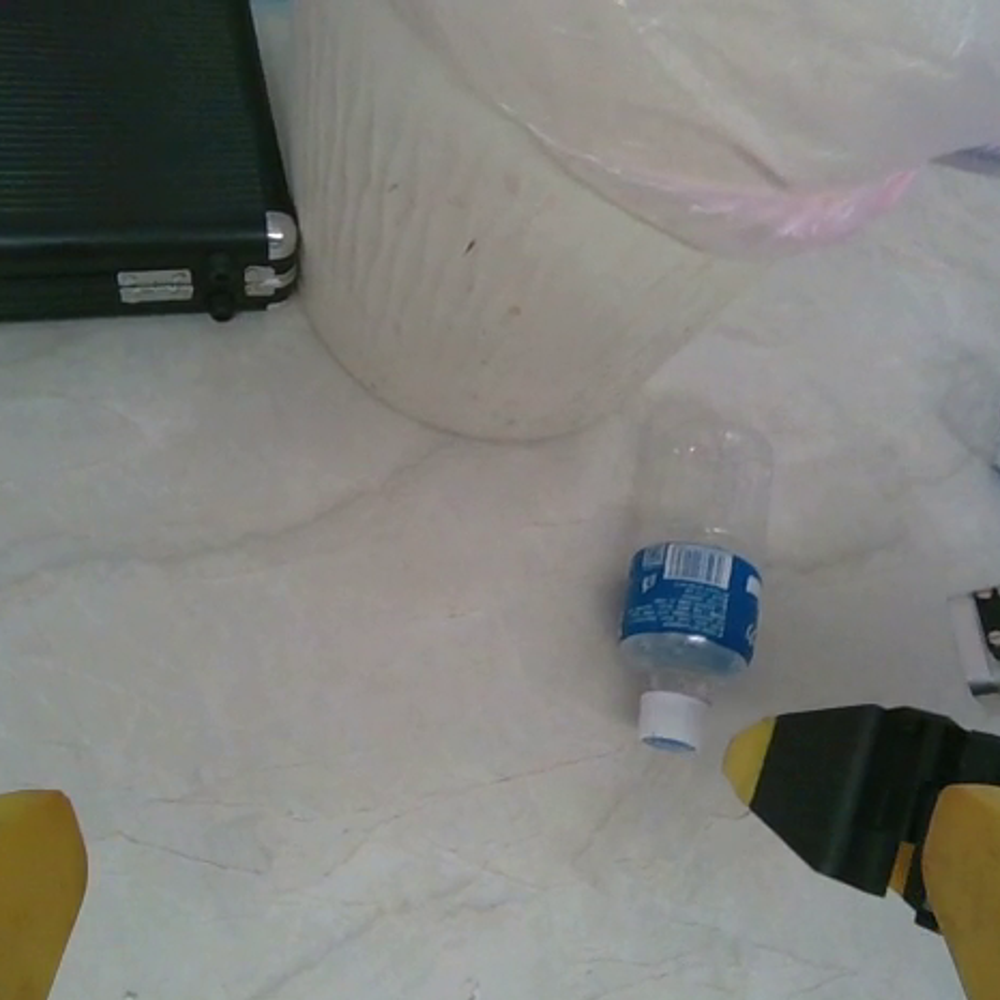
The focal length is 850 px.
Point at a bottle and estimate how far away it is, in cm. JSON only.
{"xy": [702, 488], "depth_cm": 47.7}
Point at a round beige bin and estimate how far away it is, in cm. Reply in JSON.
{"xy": [492, 299], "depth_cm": 32.5}
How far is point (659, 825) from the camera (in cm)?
40.3
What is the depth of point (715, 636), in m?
0.377
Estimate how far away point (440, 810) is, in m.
0.378
